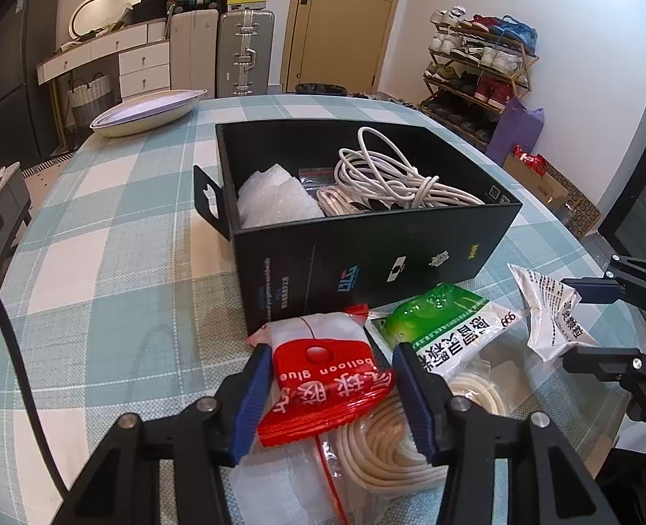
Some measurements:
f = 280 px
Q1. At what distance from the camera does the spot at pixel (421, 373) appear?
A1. Approximately 8.8 centimetres.

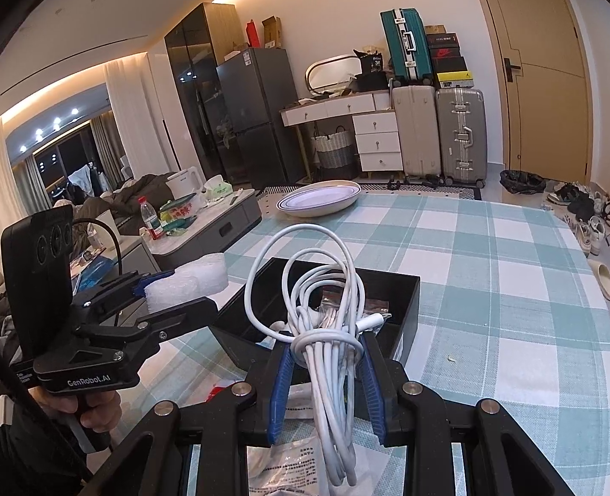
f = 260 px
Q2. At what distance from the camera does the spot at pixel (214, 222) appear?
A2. Approximately 108.4 centimetres.

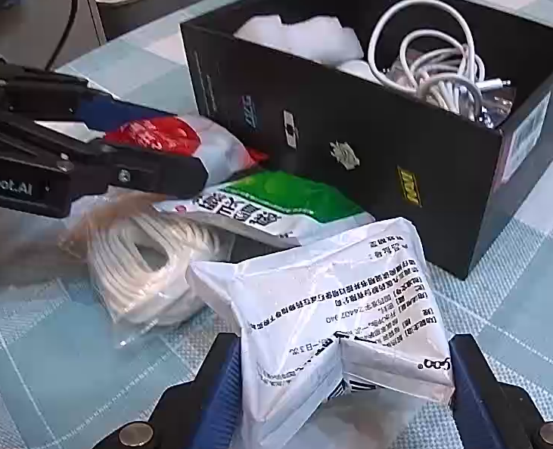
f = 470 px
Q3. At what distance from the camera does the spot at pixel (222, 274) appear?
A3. Approximately 13.8 centimetres.

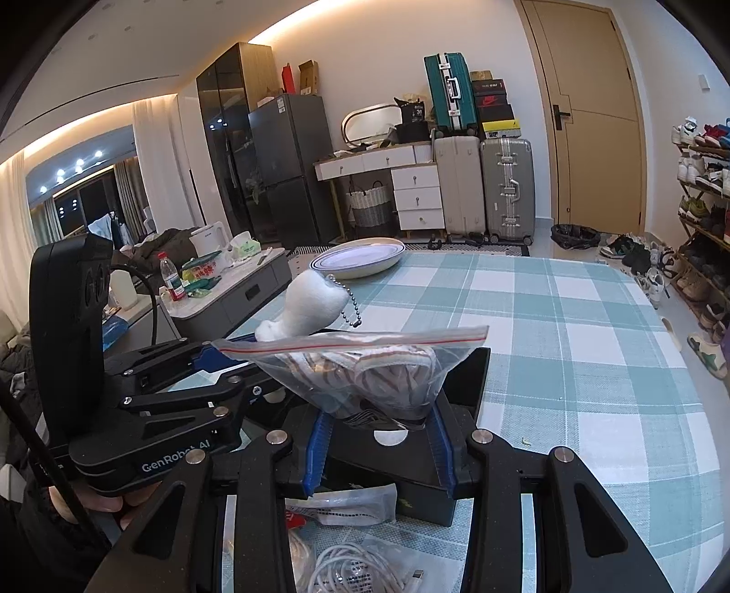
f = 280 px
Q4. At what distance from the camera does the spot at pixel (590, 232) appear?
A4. Approximately 100.2 centimetres.

